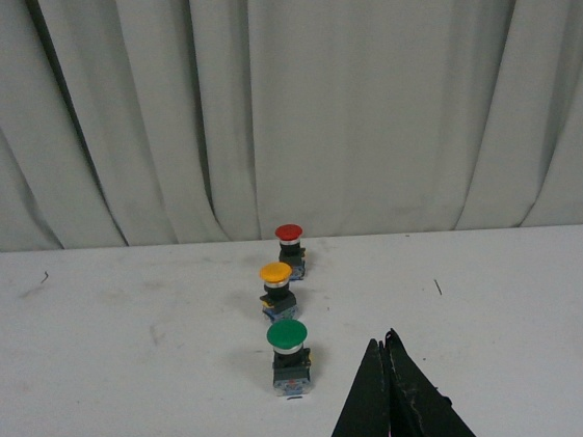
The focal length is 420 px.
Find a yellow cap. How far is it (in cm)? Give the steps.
Pixel: (275, 272)
Opposite edges: (260, 272), (291, 272)
Size in the image = 291 - 260 = 31 px
Physical size ≈ 3.6 cm
Depth = focal length * physical size / size in the image = 420 * 3.6 / 31 = 48.8 cm
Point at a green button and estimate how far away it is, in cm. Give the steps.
Pixel: (287, 334)
Opposite edges: (267, 334), (306, 334)
Size in the image = 306 - 267 = 39 px
Physical size ≈ 3.6 cm
Depth = focal length * physical size / size in the image = 420 * 3.6 / 39 = 38.8 cm
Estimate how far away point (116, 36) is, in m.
0.516
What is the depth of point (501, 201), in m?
0.686
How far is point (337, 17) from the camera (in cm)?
50.2
